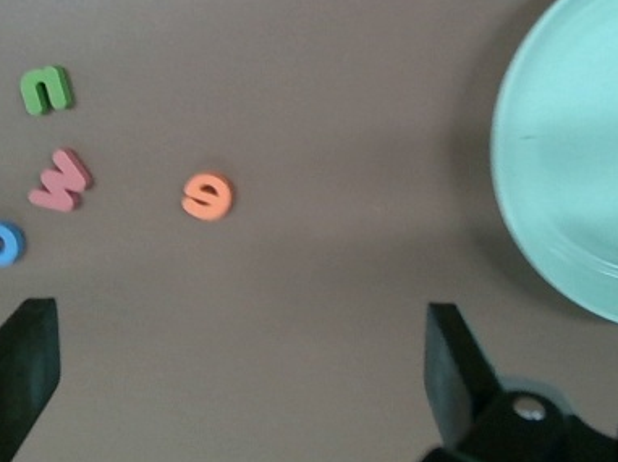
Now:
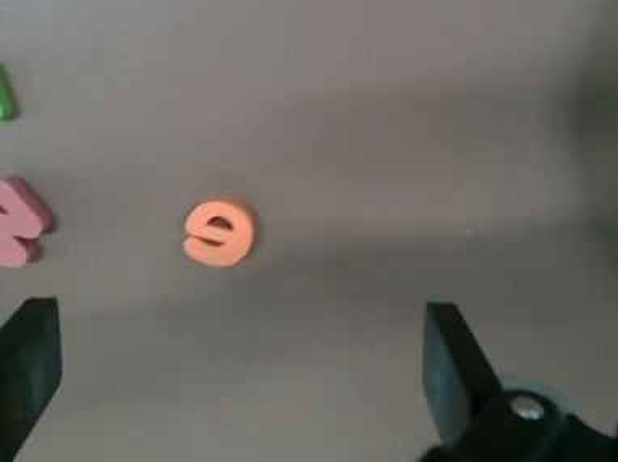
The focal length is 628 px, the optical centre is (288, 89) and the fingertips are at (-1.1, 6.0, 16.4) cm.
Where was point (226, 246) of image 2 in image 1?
[212, 206]
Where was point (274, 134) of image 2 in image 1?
[250, 132]
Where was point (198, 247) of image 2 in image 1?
[192, 205]
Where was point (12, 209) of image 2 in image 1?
[65, 170]
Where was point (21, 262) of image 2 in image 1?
[68, 208]
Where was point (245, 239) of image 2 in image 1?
[225, 203]
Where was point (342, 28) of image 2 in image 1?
[300, 65]
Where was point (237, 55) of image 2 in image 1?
[228, 76]
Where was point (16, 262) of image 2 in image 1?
[65, 207]
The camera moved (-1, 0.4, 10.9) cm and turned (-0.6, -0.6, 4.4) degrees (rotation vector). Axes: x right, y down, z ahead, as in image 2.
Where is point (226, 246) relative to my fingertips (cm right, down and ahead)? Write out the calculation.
Same point in image 1: (212, 206)
Lens distortion: small
With the camera's turn undone = (212, 206) rotated by (0.6, 0.6, -4.4) degrees = (228, 204)
Disparity in y = 204 − 246 = -42 px
Pixels from centre = 204 − 89 = 115 px
Depth = (focal length × move down − pixels from centre × move ahead) / disparity = (628 × 0.4 − 115 × 10.9) / (-42) = (251.2 − 1253.5) / (-42) = -1002.3 / (-42) = 23.9 cm
Right of the camera = (x − centre x) × depth / focal length = (226 − 288) × 23.9 / 628 = -2.4 cm
Down from the camera = (y − centre y) × depth / focal length = (246 − 89) × 23.9 / 628 = 6.0 cm
From the fingertips = (right, down, depth) − fingertips = (-2.4, 6.0, 23.9) − (-1.1, 6.0, 16.4) = (-1.3, 0.0, 7.5) cm
Would the fingertips close on that exact spot? no
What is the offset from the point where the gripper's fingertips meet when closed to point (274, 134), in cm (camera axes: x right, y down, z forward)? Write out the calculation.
Same point in image 1: (250, 132)
Lens distortion: small, but the parallax is too slight for a reliable depth
Depth ≈ 23.5 cm
Right of the camera = (x − centre x) × depth / focal length = (274 − 288) × 23.5 / 628 = -0.5 cm
Down from the camera = (y − centre y) × depth / focal length = (134 − 89) × 23.5 / 628 = 1.7 cm
From the fingertips = (right, down, depth) − fingertips = (-0.5, 1.7, 23.5) − (-1.1, 6.0, 16.4) = (0.6, -4.3, 7.1) cm
Would the fingertips close on that exact spot? no
